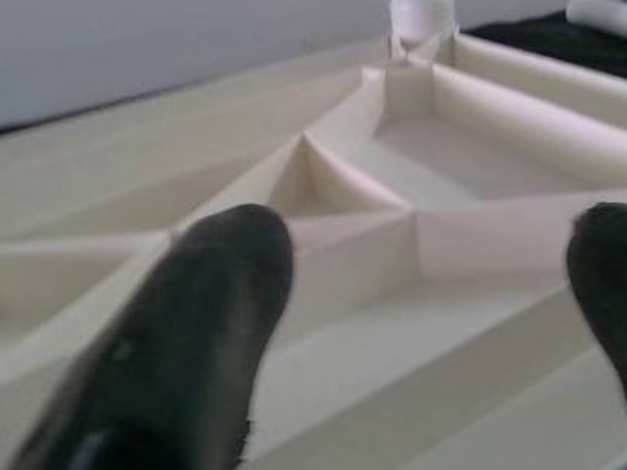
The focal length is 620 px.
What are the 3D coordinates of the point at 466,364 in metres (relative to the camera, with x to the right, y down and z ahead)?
(0.048, 0.040, 0.189)

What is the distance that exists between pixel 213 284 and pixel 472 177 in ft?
0.93

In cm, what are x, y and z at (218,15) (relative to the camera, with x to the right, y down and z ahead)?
(-8.0, -18.7, 52.4)

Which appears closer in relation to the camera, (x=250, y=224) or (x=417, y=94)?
(x=250, y=224)

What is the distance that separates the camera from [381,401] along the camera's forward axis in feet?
0.59

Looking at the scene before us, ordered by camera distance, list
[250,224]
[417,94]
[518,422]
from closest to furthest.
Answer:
[250,224], [518,422], [417,94]

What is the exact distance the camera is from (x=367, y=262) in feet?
0.82

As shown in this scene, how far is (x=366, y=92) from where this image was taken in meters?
0.40

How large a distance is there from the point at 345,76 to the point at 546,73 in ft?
0.43

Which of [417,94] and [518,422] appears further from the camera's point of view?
[417,94]

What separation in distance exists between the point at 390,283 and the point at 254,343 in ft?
0.59

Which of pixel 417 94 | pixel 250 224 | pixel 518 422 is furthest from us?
pixel 417 94

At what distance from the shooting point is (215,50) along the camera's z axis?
0.54 meters

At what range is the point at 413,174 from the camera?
0.35 m

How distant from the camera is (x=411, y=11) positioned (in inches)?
16.56

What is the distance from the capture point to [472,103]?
15.28 inches

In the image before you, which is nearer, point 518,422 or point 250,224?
point 250,224

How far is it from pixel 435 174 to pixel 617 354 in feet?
0.89

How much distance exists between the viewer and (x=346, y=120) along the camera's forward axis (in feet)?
1.24

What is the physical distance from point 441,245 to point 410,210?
0.071 feet

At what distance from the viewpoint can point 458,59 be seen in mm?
439

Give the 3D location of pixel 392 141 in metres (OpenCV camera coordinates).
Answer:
(0.051, -0.061, 0.392)

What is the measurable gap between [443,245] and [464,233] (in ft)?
0.04
